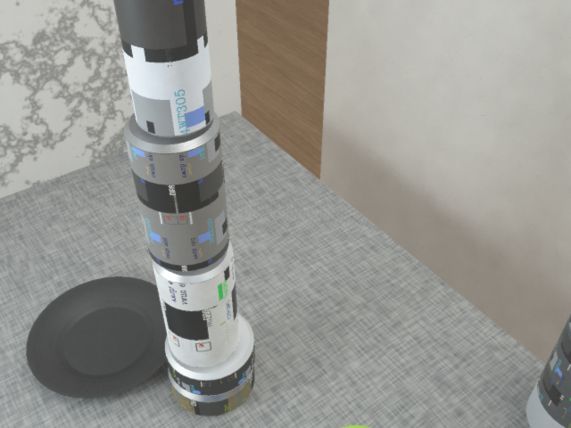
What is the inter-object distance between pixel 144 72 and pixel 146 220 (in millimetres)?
124

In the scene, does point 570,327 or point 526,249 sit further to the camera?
point 526,249

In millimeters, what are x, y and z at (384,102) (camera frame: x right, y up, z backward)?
(165, 186, -1013)

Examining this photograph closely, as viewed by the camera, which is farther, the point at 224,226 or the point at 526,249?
the point at 526,249

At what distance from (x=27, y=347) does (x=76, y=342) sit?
0.160 ft

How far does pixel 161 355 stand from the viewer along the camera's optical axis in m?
0.63

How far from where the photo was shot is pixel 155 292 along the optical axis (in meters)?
0.70

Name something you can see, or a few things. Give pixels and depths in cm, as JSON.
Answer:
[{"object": "plate", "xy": [98, 338], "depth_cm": 66.2}]

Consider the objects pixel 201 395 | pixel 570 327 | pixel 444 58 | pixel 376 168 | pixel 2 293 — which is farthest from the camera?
pixel 376 168

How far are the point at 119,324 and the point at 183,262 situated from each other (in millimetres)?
249

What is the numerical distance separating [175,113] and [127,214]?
1.504 ft

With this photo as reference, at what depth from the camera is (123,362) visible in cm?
64.0

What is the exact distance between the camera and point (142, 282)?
2.315 ft

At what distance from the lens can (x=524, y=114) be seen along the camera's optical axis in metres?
0.79

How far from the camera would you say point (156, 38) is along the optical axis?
0.35m

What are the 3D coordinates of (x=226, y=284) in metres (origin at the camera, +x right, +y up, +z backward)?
(-0.049, -0.058, -0.501)

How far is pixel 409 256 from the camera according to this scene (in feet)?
2.50

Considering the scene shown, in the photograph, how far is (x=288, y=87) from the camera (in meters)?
2.65
